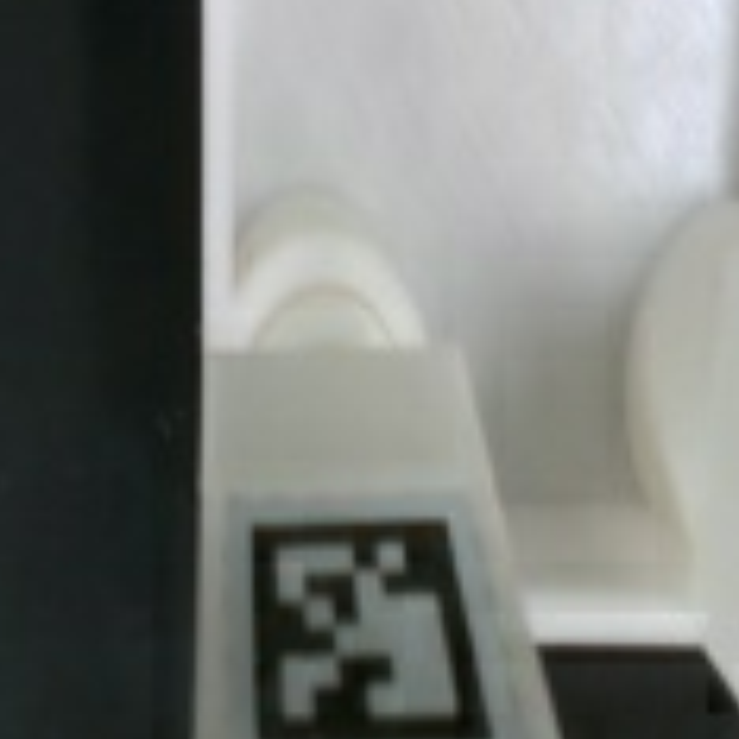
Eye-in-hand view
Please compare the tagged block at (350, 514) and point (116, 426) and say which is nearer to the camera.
the tagged block at (350, 514)
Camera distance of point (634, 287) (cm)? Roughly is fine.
about 17 centimeters
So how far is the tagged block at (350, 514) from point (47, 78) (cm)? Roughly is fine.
about 8 centimeters
